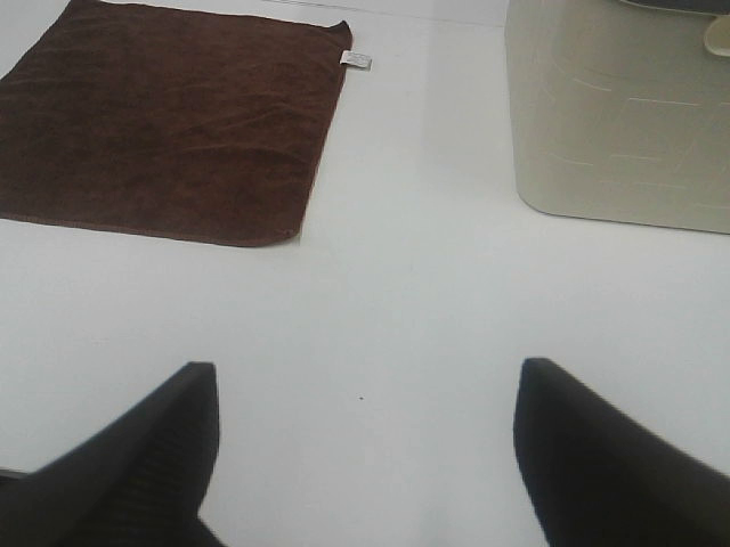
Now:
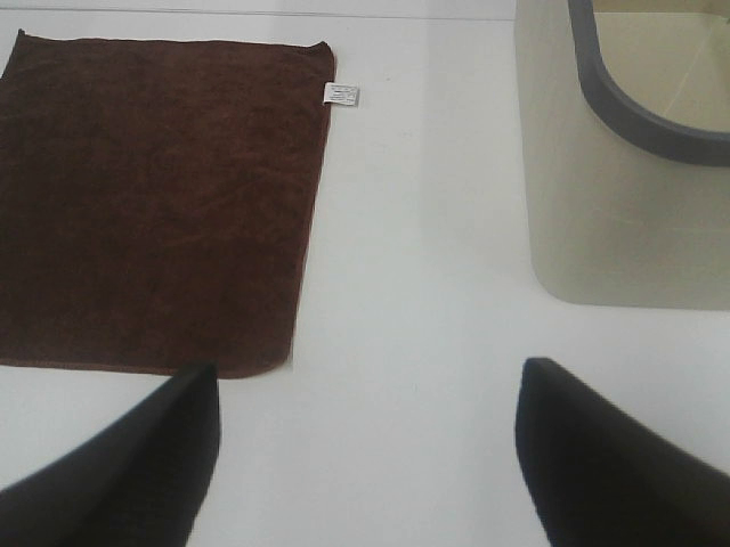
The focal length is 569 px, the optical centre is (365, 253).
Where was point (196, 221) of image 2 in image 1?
[221, 134]
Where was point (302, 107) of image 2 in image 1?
[321, 66]
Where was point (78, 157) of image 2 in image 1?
[119, 82]
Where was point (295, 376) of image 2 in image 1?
[303, 250]
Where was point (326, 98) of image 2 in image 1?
[343, 60]
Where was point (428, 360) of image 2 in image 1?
[422, 247]
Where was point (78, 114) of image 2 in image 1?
[122, 53]
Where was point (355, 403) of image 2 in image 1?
[356, 273]
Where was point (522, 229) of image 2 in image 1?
[508, 162]
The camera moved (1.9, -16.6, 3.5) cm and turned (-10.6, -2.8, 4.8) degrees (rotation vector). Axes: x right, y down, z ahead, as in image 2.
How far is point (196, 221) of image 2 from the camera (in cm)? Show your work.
Same point in image 1: (221, 134)
Lens distortion: small
Without the rotation = (221, 134) rotated by (10.6, 2.8, -4.8) degrees = (229, 33)
Shift in y = 33 − 221 = -188 px
Pixels from centre = 33 − 253 = -220 px
Depth = (focal length × move down − pixels from centre × move ahead) / shift = (569 × (-16.6) − (-220) × 3.5) / (-188) = (-9445.4 − (-770)) / (-188) = -8675.4 / (-188) = 46.1 cm
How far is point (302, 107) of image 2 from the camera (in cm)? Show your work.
Same point in image 1: (321, 66)
Lens distortion: small
Without the rotation = (321, 66) rotated by (10.6, 2.8, -4.8) degrees = (325, -55)
Shift in y = -55 − 107 = -162 px
Pixels from centre = -55 − 253 = -308 px
Depth = (focal length × move down − pixels from centre × move ahead) / shift = (569 × (-16.6) − (-308) × 3.5) / (-162) = (-9445.4 − (-1078)) / (-162) = -8367.4 / (-162) = 51.7 cm
